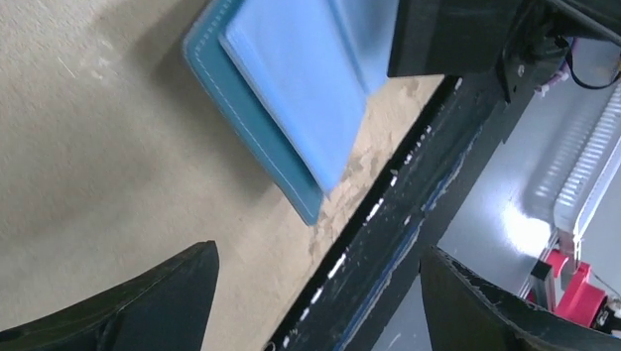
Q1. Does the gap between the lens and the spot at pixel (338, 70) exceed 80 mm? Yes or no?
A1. Yes

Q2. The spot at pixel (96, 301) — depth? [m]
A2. 0.094

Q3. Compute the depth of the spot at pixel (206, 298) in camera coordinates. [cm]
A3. 13.7

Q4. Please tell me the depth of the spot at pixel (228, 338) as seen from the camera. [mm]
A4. 234

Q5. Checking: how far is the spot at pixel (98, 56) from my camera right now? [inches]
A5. 5.6

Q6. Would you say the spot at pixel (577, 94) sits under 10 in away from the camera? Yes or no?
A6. No

